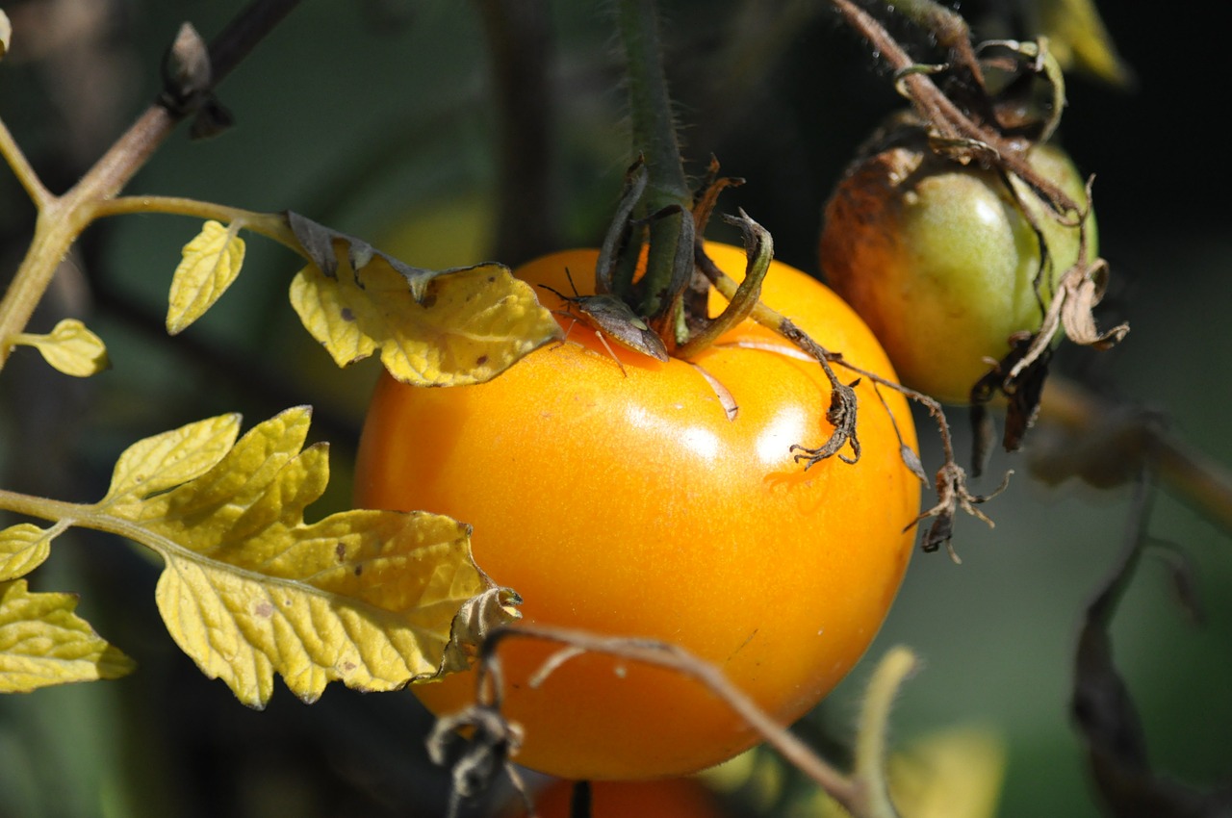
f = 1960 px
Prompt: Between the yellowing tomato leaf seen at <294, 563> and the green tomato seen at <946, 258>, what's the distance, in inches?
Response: 3.6 inches

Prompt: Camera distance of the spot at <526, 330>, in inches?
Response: 8.5 inches

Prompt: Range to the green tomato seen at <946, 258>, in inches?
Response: 9.8 inches

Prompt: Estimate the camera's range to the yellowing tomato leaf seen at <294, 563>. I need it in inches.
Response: 8.7 inches

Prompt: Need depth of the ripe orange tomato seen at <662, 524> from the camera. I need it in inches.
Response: 8.7 inches

